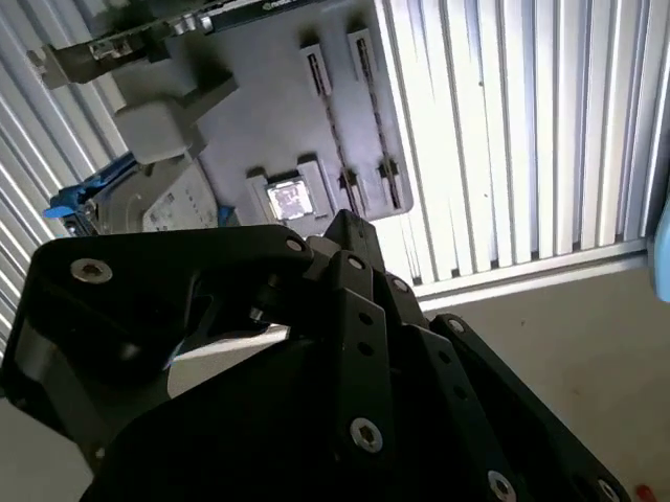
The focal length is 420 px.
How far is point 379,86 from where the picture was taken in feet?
1.059

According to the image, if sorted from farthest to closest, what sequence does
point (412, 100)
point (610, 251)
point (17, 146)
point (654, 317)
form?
point (654, 317) → point (610, 251) → point (17, 146) → point (412, 100)

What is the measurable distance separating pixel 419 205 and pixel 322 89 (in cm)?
13.8

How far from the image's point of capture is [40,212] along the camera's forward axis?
39.3cm

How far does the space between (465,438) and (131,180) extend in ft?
0.832

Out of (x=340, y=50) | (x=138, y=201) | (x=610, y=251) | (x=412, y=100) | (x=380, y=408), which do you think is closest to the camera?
(x=380, y=408)

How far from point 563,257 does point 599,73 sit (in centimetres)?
17.3

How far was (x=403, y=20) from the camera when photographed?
304 millimetres

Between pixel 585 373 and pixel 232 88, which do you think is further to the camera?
pixel 585 373

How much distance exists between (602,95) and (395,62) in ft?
0.560

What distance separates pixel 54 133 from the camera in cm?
35.2

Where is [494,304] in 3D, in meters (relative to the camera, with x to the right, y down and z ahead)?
(0.176, 0.060, 0.452)

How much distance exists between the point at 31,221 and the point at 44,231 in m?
0.014

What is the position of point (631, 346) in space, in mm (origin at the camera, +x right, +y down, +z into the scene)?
(349, 113, 480)

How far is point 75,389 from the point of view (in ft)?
0.215

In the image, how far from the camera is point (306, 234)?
392 mm

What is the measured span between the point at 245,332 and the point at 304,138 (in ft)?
0.880

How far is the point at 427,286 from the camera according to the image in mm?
433

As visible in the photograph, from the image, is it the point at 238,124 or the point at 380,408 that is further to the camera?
the point at 238,124

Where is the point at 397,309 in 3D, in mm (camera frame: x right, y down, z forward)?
(17, 16, 110)

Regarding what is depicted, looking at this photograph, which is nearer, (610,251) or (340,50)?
(340,50)

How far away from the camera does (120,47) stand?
255 millimetres

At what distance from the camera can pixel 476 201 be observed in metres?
0.381
